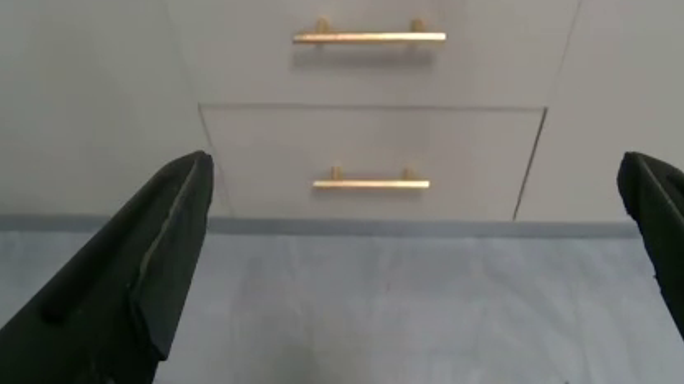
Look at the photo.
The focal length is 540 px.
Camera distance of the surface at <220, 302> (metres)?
It's 0.781m away.
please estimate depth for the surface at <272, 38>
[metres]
About 0.566m.
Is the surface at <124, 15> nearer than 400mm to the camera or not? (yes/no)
No
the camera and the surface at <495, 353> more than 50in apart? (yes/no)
No
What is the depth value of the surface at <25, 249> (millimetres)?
Around 857mm.
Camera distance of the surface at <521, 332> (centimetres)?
It's 72.1cm away.
